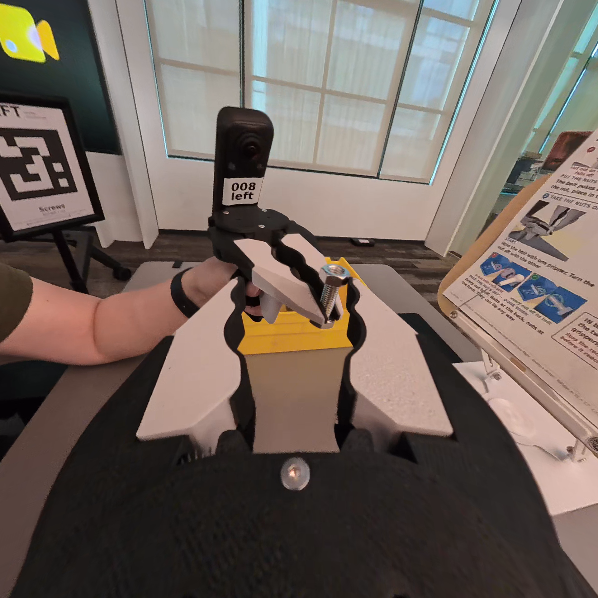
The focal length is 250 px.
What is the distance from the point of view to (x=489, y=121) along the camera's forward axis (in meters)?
2.555

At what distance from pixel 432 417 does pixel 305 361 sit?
400 millimetres

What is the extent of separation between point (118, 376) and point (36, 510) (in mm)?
159

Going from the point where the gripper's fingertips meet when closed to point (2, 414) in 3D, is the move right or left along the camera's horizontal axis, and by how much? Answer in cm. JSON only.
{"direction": "left", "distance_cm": 52.1}

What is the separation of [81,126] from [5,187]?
68.6cm

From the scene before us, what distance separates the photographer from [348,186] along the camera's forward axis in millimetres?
2866

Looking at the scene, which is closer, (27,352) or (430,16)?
(27,352)

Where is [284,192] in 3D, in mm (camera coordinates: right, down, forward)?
(-160, -1175, 2764)

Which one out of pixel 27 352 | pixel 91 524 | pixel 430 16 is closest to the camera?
pixel 91 524

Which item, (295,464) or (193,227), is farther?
(193,227)

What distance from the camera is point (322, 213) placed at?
2.980m

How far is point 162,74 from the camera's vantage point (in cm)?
212.5

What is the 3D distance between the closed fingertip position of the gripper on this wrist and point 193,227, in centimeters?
295.8

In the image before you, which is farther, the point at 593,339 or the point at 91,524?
the point at 593,339

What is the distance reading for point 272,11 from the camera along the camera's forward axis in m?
2.053

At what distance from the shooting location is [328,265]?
0.158 m

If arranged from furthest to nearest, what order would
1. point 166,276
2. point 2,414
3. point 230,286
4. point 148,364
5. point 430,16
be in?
point 430,16, point 166,276, point 2,414, point 230,286, point 148,364

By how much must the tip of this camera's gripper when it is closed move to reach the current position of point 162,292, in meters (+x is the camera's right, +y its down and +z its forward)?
(-0.178, 0.006, 0.177)

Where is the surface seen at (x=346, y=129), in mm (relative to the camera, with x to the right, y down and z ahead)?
(498, -1762, 2612)

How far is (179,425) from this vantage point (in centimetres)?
6.2

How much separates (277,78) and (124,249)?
2110 millimetres

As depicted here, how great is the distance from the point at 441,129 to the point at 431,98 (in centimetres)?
34.0

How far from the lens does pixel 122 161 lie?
2.114 meters

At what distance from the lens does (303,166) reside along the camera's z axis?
2721 millimetres

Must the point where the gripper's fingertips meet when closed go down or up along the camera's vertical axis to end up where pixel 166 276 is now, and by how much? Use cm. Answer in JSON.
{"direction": "up", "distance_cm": 4.2}

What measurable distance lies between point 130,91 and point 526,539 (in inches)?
119.11

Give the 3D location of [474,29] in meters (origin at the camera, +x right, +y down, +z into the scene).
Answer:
(1.663, -2.550, 2.374)
